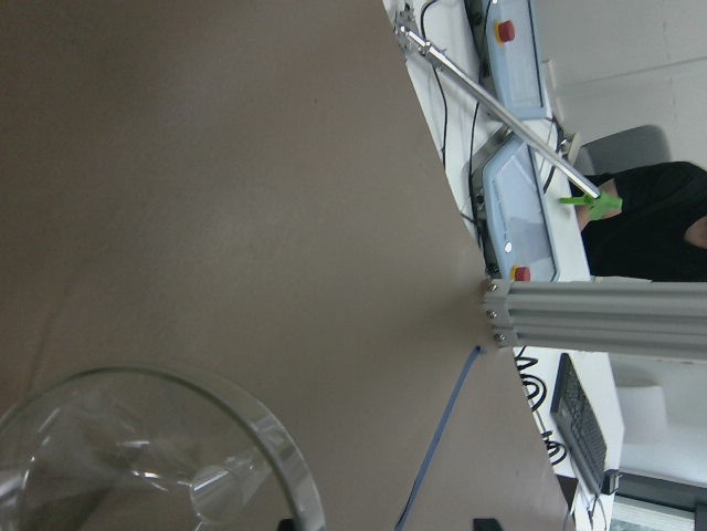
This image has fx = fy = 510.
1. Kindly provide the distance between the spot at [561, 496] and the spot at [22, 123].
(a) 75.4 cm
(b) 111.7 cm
a
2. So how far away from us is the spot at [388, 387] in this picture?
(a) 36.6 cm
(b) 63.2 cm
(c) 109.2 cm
a
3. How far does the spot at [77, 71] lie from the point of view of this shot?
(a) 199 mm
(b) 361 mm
a
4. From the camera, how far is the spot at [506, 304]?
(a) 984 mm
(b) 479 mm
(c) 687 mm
b
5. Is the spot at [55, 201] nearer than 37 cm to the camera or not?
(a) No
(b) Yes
b
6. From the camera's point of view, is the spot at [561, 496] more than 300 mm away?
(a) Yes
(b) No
a
